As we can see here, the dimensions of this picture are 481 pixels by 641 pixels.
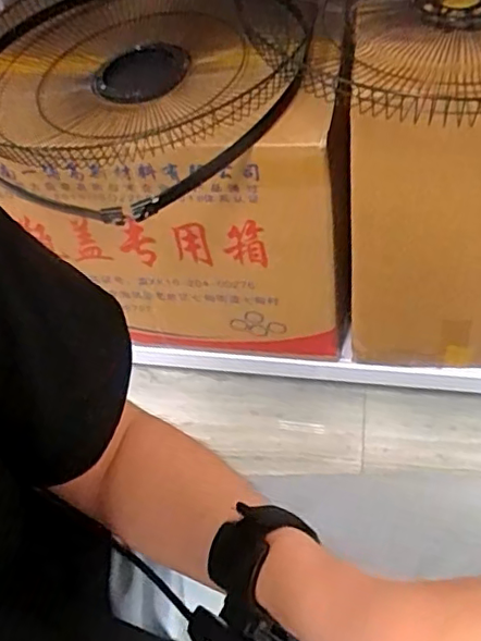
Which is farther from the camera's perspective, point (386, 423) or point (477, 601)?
point (386, 423)

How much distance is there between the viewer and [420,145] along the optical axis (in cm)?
71.4

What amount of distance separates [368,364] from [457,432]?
213 millimetres

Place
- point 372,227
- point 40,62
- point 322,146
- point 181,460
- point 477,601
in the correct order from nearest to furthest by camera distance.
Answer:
point 477,601
point 181,460
point 322,146
point 372,227
point 40,62

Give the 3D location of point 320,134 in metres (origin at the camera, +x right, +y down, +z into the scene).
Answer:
(0.091, -0.213, 0.727)

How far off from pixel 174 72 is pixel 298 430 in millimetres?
660

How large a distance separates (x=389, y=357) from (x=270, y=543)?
777 mm

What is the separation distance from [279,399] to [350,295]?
1.039ft

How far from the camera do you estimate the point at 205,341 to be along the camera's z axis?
3.642 ft

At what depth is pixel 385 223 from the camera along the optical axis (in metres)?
0.84

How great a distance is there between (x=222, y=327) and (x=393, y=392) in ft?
1.20

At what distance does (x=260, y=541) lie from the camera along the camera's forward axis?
313mm

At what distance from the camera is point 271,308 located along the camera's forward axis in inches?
39.16

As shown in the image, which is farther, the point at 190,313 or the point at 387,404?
the point at 387,404

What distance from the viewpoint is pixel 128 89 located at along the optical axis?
34.22 inches

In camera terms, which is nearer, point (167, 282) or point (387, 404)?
point (167, 282)

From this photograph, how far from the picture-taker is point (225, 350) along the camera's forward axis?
1127mm

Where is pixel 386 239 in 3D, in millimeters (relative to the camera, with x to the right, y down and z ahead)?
(199, -109, 864)

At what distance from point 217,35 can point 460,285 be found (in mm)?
506

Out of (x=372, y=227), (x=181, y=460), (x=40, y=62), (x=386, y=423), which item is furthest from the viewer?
(x=386, y=423)

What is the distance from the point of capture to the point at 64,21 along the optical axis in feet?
3.34

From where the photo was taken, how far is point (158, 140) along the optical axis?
0.71m

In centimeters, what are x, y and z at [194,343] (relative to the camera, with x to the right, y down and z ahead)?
(-8.3, 4.1, 112.1)
